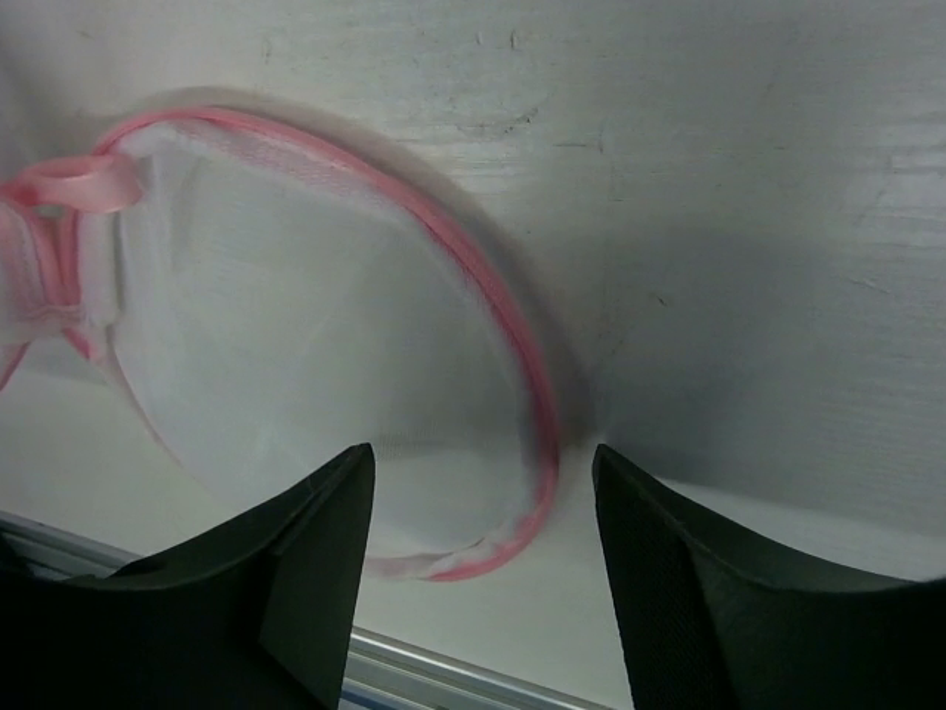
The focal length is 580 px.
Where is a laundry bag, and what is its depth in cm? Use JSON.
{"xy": [284, 306], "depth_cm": 16.0}
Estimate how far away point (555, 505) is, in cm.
16.7
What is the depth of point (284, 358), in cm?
17.3
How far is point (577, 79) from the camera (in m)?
0.101
